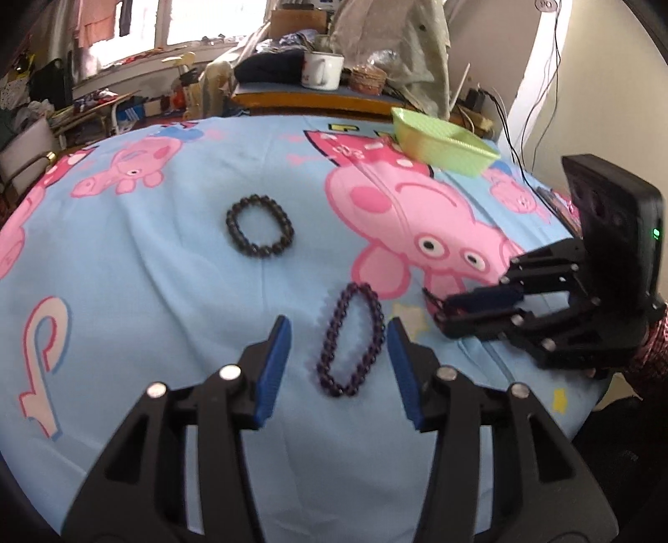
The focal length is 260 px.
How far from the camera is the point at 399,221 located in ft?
0.765

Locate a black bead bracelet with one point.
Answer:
[288, 233]

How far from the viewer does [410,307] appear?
0.553ft

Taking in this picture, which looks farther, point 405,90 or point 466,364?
point 405,90

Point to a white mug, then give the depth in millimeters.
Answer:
(323,70), 421 millimeters

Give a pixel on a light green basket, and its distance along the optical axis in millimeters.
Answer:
[442, 146], 318 millimeters

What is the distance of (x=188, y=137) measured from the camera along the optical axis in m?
0.302

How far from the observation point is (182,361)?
11.5cm

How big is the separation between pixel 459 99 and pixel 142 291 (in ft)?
2.741

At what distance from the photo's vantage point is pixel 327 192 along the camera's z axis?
0.245 m

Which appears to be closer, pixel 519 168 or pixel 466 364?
pixel 466 364

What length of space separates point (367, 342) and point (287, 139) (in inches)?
11.85

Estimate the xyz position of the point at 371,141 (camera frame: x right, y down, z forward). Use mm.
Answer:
(53, -194, 374)

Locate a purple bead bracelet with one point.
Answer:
(329, 334)

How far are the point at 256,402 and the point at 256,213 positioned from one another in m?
0.168

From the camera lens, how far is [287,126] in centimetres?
37.3

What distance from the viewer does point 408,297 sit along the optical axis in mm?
174

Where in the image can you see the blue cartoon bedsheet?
(166,292)

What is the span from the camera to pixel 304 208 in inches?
8.69

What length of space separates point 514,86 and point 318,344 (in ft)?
2.612

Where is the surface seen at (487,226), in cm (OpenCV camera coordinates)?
(17.3, -4.4, 26.2)

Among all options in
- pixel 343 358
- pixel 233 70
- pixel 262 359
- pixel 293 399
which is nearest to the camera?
pixel 262 359
